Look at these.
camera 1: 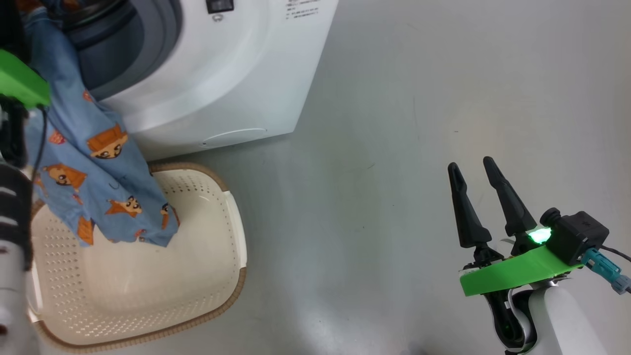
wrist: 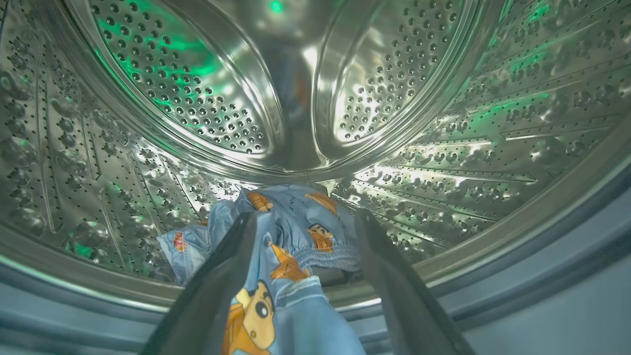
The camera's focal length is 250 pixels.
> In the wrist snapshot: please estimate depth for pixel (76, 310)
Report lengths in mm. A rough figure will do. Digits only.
135
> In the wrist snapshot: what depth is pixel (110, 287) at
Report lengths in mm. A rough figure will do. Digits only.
156
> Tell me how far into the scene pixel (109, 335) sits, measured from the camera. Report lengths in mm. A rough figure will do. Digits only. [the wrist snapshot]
138
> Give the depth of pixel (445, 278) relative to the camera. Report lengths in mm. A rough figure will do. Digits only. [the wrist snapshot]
160
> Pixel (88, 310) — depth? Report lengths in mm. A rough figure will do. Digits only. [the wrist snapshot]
142
